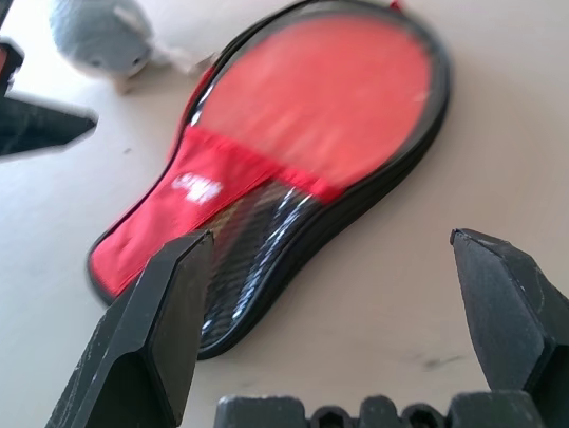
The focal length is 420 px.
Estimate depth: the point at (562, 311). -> That's 7.8 cm.
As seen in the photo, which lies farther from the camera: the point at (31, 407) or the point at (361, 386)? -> The point at (31, 407), by depth.
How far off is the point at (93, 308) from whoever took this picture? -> It's about 26.4 cm away.
